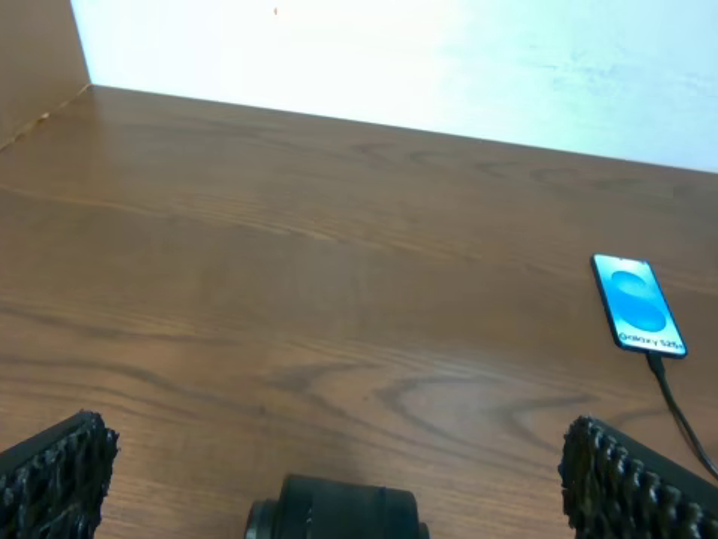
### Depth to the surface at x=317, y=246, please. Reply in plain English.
61.2cm from the camera.

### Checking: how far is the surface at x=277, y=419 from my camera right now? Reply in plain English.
It's about 43.4cm away.

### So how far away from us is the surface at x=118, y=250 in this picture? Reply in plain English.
56.8cm, roughly.

